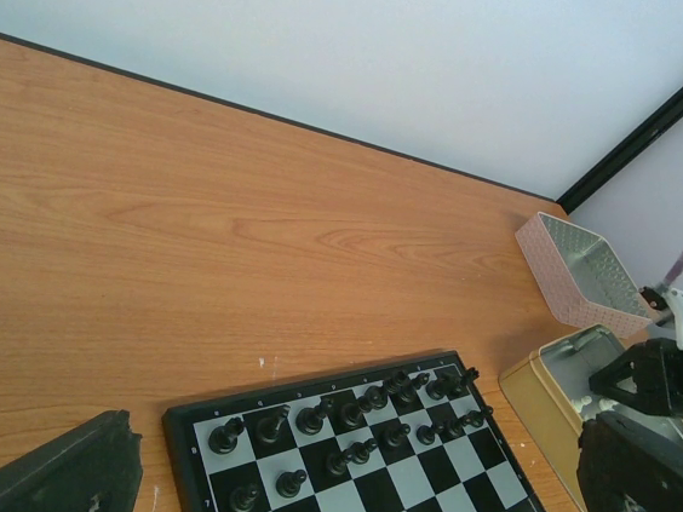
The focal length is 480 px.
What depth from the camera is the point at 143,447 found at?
0.943ft

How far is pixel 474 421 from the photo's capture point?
1.335ft

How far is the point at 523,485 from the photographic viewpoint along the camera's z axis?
0.39m

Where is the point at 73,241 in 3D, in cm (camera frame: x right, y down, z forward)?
(-19.9, -1.1, 35.5)

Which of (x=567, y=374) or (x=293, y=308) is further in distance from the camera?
(x=567, y=374)

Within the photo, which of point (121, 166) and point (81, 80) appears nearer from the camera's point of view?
point (121, 166)

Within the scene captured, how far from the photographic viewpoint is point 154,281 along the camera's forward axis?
36.7 centimetres

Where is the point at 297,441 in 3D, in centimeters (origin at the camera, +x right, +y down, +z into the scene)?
(-3.0, 12.7, 32.0)

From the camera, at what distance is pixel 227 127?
21.31 inches

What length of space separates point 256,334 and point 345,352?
82mm

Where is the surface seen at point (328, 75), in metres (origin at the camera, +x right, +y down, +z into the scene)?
(-0.016, -0.232, 0.616)

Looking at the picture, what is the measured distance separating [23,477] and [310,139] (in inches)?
22.65

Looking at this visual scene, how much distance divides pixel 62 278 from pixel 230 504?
19.2 centimetres

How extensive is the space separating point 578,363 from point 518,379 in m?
0.16

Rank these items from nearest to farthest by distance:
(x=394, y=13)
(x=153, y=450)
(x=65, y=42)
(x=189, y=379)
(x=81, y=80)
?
(x=153, y=450) → (x=189, y=379) → (x=81, y=80) → (x=65, y=42) → (x=394, y=13)

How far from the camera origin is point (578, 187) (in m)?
0.94

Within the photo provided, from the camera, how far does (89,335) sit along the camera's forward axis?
31.6 centimetres

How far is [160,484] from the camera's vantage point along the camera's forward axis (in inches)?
10.96

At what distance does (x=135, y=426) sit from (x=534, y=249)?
0.58m

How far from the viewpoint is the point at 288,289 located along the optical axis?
0.43 m

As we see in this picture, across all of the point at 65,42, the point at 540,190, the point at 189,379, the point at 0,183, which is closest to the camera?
the point at 189,379

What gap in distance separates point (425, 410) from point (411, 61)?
0.46m

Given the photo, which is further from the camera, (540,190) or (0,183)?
(540,190)
